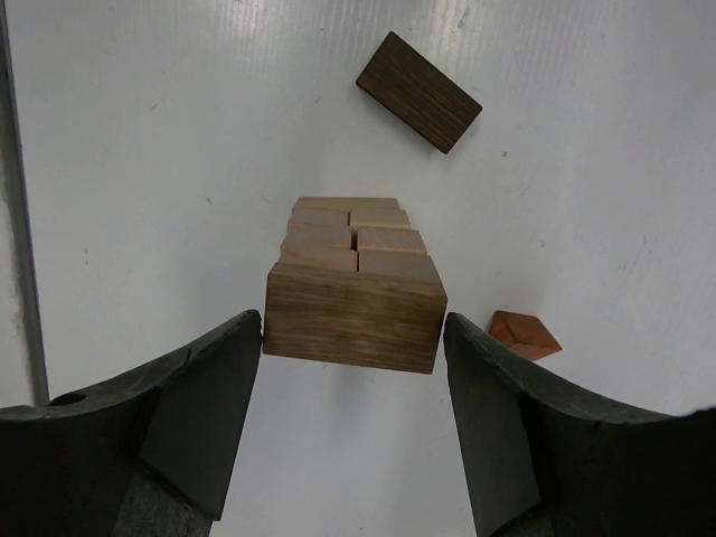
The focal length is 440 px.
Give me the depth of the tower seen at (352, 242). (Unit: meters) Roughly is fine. 0.20 m
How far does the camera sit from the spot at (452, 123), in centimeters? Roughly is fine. 23 cm
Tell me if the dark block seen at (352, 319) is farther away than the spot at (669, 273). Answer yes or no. no
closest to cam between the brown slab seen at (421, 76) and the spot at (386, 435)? the brown slab seen at (421, 76)
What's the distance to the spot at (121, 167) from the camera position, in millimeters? 258 mm
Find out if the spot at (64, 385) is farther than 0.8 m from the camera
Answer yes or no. no
